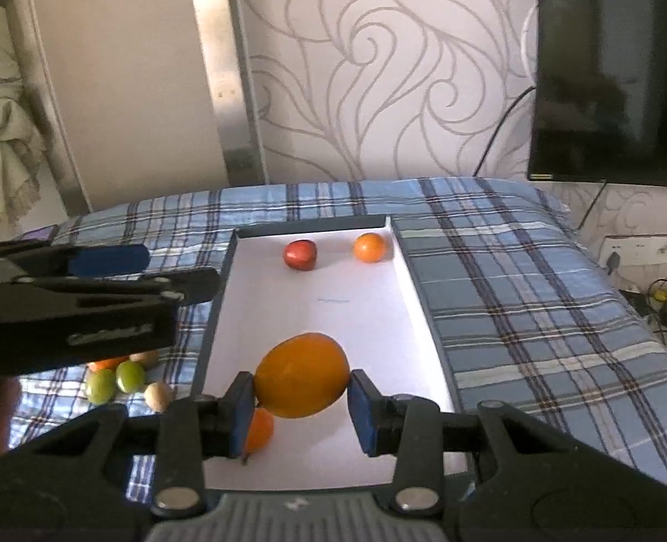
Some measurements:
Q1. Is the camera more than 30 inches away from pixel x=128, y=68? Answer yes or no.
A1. no

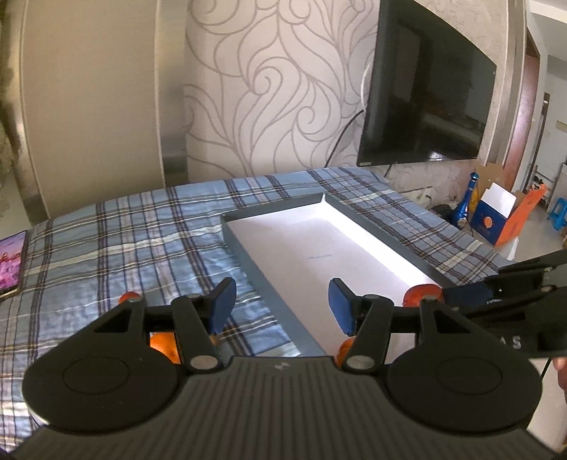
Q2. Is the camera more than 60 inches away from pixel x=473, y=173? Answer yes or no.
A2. no

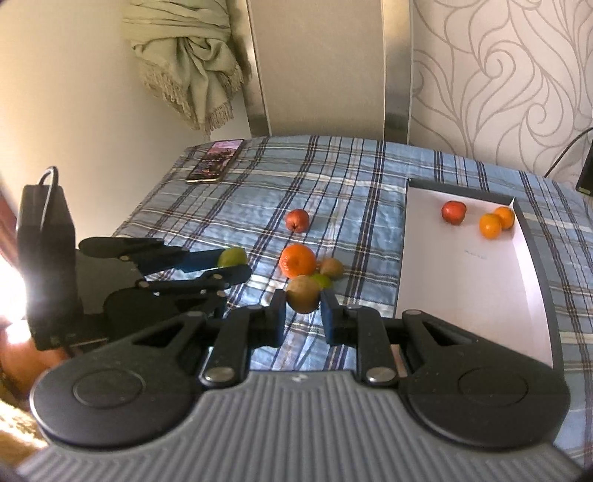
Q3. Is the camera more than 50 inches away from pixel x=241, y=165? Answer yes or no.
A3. no

